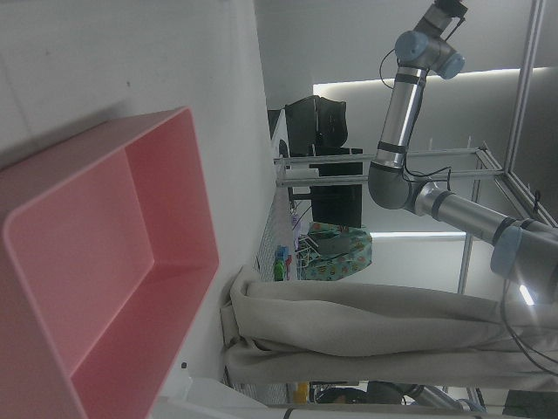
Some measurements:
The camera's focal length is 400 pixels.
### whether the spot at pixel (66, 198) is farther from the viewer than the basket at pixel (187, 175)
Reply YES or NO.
NO

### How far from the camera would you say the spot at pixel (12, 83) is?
Depth: 0.357 m.

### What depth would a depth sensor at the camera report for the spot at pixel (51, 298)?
About 0.396 m from the camera.

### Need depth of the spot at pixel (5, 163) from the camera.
About 0.348 m.

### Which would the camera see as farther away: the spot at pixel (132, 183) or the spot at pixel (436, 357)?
the spot at pixel (436, 357)

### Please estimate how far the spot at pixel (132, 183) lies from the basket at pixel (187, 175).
0.081 m or so.

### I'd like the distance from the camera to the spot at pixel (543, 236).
Estimated at 0.845 m.

